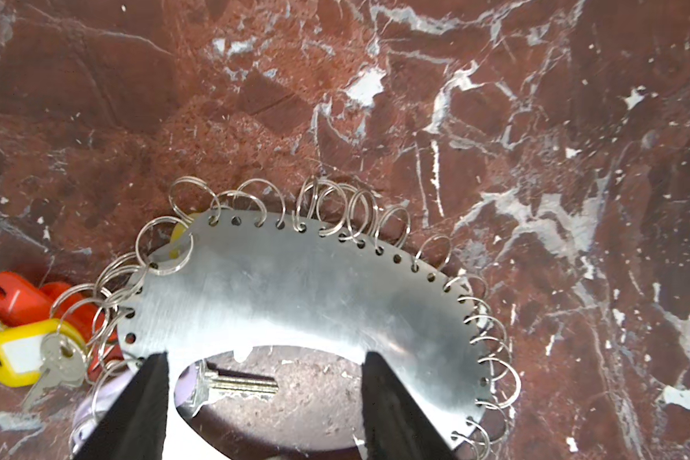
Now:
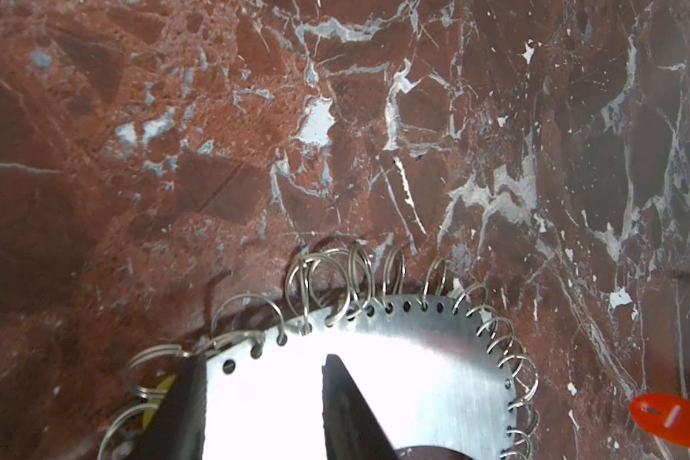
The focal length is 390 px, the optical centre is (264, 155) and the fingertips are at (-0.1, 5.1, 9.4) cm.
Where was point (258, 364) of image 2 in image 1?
[257, 230]
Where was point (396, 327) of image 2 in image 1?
[381, 267]
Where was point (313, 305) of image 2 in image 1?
[314, 216]
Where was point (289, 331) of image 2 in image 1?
[287, 222]
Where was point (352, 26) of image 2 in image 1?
[426, 19]
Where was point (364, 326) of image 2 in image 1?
[351, 251]
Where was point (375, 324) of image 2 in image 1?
[363, 256]
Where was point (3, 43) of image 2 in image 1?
out of view
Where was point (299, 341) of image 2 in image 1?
[292, 232]
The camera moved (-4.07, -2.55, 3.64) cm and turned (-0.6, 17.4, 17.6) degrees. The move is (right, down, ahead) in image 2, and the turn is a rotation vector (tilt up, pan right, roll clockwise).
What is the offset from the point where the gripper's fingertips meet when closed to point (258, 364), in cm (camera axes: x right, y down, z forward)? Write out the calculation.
Same point in image 1: (257, 230)
Lens distortion: small
With the camera's turn undone = (257, 230) rotated by (0.6, -17.4, -17.6) degrees = (160, 246)
Parallax in y = 246 - 364 = -118 px
Pixels from centre = 246 - 155 = 91 px
Depth = (focal length * move down - pixels from centre * move ahead) / parallax = (390 * (-2.55) - 91 * 3.64) / (-118) = (-994.5 - 331.24) / (-118) = -1325.74 / (-118) = 11.2 cm
Right of the camera ~ -0.2 cm
Down from the camera ~ 5.6 cm
From the fingertips = (right, down, depth) - fingertips = (-0.2, 5.6, 11.2) - (-0.1, 5.1, 9.4) = (-0.1, 0.5, 1.8) cm
Between the fingers? maybe
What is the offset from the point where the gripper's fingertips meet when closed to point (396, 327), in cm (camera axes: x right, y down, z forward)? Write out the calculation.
Same point in image 1: (381, 267)
Lens distortion: small
With the camera's turn undone = (381, 267) rotated by (0.6, -17.4, -17.6) degrees = (287, 236)
Parallax in x = 287 - 396 = -109 px
Pixels from centre = 287 - 264 = 23 px
Depth = (focal length * move right - pixels from centre * move ahead) / parallax = (390 * (-4.07) - 23 * 3.64) / (-109) = (-1587.3 - 83.72) / (-109) = -1671.02 / (-109) = 15.3 cm
Right of the camera ~ 5.2 cm
Down from the camera ~ 6.3 cm
From the fingertips = (right, down, depth) - fingertips = (5.2, 6.3, 15.3) - (-0.1, 5.1, 9.4) = (5.3, 1.2, 5.9) cm
Between the fingers? no
